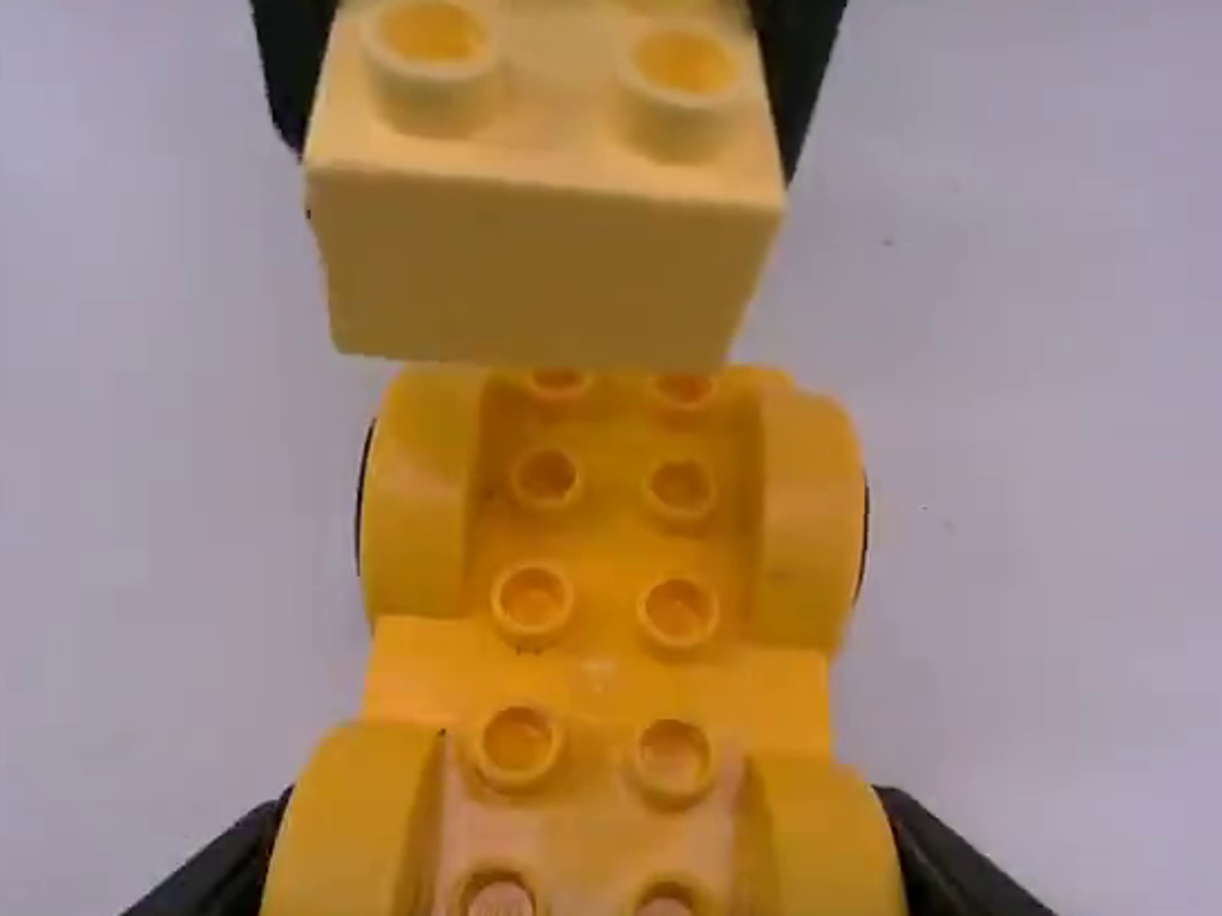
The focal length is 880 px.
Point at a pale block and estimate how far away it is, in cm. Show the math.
Position in the image: (537, 255)
Edges: (304, 174), (783, 174)
Size in the image = 783 − 304 = 479 px
Real size ≈ 3.2 cm
Distance = focal length × real size ÷ size in the image = 880 × 3.2 ÷ 479 = 5.9 cm
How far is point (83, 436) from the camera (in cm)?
12.9
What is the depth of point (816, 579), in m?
0.095
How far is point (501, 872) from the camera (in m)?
0.080
